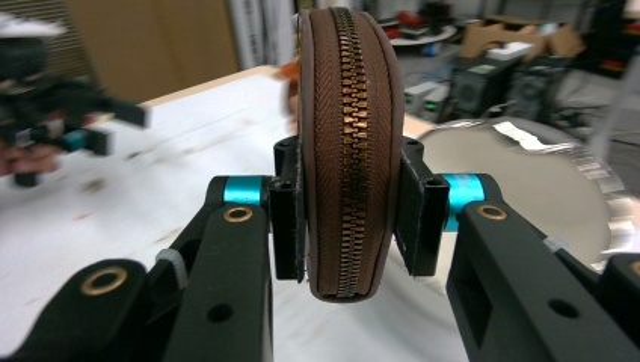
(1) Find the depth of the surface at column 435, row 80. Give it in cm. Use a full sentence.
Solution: From the lens, the surface at column 435, row 80 is about 232.1 cm away.
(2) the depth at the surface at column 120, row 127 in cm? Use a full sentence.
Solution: Measured from the camera, the surface at column 120, row 127 is 49.6 cm away.
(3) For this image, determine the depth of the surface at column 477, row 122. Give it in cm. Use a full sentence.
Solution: Relative to the camera, the surface at column 477, row 122 sits at a depth of 22.1 cm.
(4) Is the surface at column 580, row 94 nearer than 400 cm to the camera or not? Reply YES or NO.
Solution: YES
